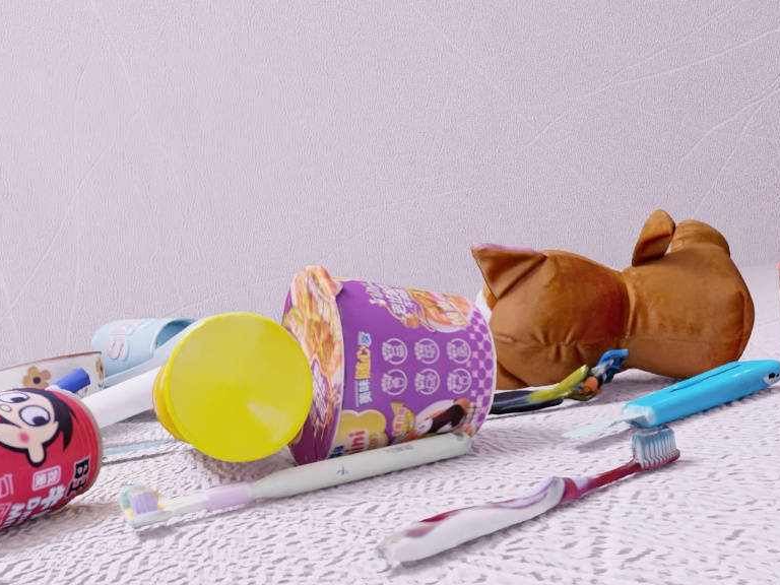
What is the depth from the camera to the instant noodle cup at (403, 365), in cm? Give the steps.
Edge pixels: (282, 326), (488, 326)
Actual span across the line of sight ≈ 11.5 cm
Span in the image = 488 - 282 = 206 px
Focal length ≈ 930 px
Distance from the camera = focal length × actual span / span in the image = 930 × 11.5 / 206 = 51.9 cm
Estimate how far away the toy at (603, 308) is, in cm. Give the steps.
Edge pixels: (492, 333), (747, 285)
Actual span across the line of sight ≈ 18.7 cm
Span in the image = √((747 - 492)² + (333 - 285)²) = 259 px
Distance from the camera = focal length × actual span / span in the image = 930 × 18.7 / 259 = 67.1 cm
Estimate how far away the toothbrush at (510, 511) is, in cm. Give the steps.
Edge pixels: (381, 557), (674, 438)
Actual span across the line of sight ≈ 12.6 cm
Span in the image = √((674 - 381)² + (557 - 438)²) = 316 px
Distance from the camera = focal length × actual span / span in the image = 930 × 12.6 / 316 = 37.1 cm
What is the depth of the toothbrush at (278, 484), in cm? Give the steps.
Edge pixels: (122, 508), (470, 437)
Actual span across the line of sight ≈ 17.3 cm
Span in the image = √((470 - 122)² + (508 - 437)²) = 355 px
Distance from the camera = focal length × actual span / span in the image = 930 × 17.3 / 355 = 45.3 cm
